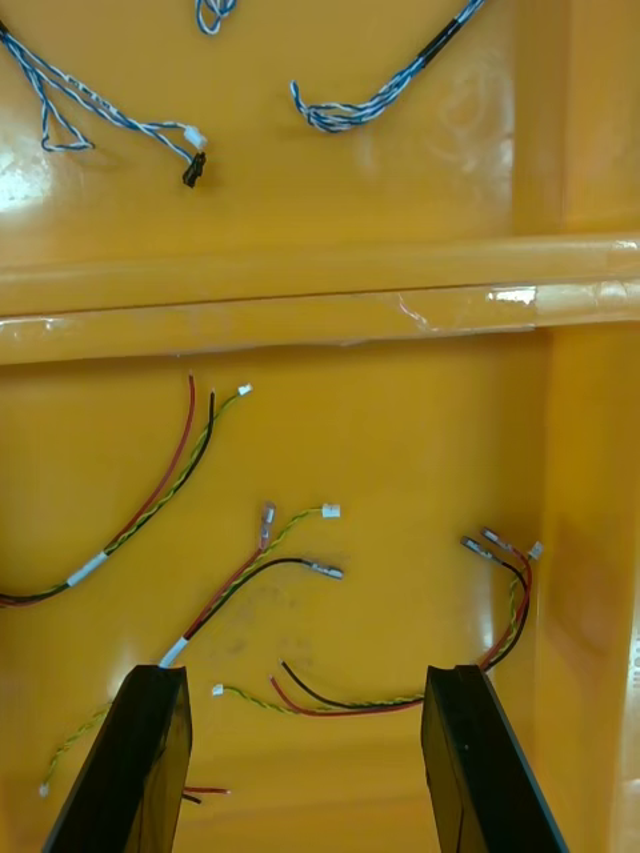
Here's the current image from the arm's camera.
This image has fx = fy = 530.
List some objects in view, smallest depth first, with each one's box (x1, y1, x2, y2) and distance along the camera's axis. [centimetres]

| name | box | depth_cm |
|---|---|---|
| yellow plastic bin | [0, 0, 640, 853] | 17.9 |
| blue white twisted cable | [0, 21, 207, 185] | 20.9 |
| blue white twisted cable | [291, 0, 487, 133] | 21.9 |

